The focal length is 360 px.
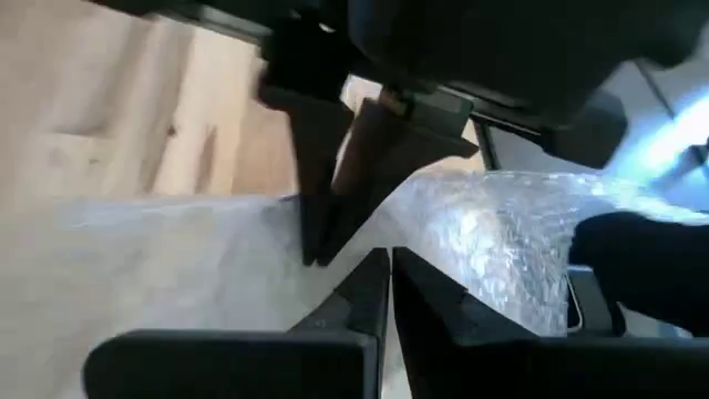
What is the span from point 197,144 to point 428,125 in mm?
217

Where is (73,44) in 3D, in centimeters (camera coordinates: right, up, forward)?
(-24.0, 13.3, 30.0)

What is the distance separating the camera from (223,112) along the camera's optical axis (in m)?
0.30

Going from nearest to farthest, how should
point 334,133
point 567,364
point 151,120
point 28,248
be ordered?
point 567,364
point 334,133
point 28,248
point 151,120

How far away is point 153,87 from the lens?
0.983 feet

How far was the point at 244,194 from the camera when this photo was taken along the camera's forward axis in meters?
0.27

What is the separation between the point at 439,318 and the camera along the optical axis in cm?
6.4

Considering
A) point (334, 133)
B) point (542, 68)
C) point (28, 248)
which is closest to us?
point (542, 68)

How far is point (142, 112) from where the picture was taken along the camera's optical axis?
284mm

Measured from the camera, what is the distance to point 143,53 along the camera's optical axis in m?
0.32

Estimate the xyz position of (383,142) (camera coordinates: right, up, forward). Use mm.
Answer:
(10, 23, 138)

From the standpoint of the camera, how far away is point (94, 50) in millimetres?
303

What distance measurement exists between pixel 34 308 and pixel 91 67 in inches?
7.85

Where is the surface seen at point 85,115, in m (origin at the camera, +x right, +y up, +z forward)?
(-0.207, 0.066, 0.269)

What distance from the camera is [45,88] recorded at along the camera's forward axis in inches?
10.74

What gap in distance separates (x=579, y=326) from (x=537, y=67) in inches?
8.45

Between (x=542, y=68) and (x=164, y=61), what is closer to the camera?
(x=542, y=68)

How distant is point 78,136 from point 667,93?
2586 millimetres

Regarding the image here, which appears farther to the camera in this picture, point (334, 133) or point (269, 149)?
point (269, 149)

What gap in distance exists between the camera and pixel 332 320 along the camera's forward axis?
0.207 ft

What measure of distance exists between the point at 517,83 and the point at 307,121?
0.250 feet

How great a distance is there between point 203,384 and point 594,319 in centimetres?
26.5

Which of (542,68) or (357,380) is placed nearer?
(357,380)
